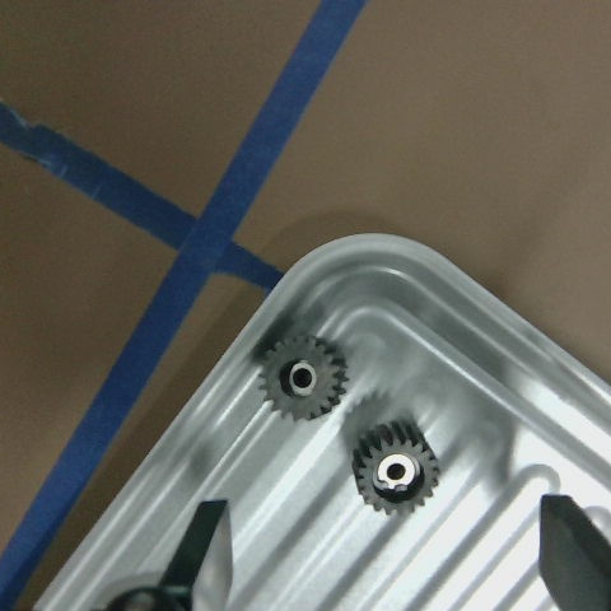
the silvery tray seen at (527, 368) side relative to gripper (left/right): right
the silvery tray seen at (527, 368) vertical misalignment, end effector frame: 0.041 meters up
